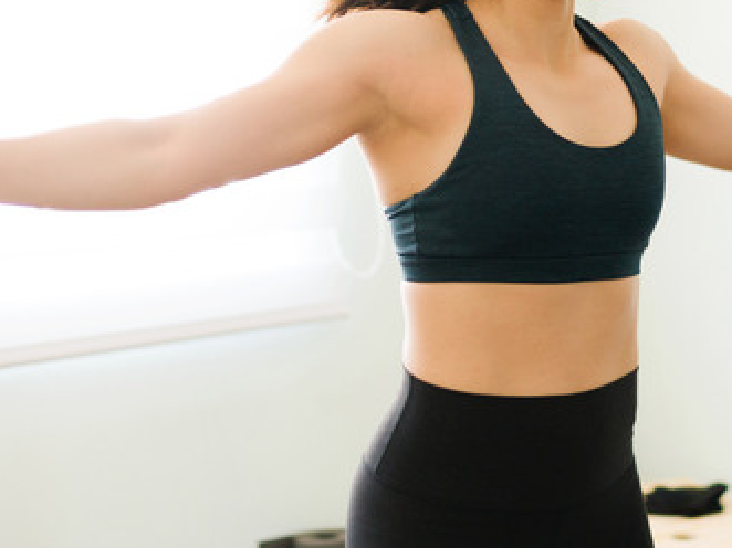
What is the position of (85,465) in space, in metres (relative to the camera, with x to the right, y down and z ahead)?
(-0.55, 0.38, 2.78)

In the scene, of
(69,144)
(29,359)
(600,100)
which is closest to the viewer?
(69,144)

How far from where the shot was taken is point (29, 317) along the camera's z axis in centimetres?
267

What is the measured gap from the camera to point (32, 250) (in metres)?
2.65

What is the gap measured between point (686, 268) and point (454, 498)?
1698mm

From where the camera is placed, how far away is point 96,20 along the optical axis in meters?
2.67

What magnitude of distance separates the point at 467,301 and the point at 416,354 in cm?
10

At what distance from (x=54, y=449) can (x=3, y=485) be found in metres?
0.11

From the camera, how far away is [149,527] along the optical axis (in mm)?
2844

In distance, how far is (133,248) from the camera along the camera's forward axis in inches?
108

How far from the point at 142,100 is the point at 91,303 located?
410mm

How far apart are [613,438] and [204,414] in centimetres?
155

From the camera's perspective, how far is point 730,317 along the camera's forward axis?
2.78 metres

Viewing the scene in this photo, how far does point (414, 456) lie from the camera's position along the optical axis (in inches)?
55.0

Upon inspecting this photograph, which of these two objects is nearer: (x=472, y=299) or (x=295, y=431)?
(x=472, y=299)

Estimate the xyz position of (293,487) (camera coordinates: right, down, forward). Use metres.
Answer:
(-0.15, 0.46, 2.96)

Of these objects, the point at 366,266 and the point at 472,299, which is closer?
the point at 472,299

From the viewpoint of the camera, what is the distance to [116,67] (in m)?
2.69

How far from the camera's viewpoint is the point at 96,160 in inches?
47.7

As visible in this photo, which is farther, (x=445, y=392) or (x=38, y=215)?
(x=38, y=215)

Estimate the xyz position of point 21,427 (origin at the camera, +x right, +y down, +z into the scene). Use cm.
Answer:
(-66, 30, 272)

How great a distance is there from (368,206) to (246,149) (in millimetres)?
1702

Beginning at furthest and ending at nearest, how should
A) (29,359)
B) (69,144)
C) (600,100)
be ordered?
(29,359) > (600,100) > (69,144)
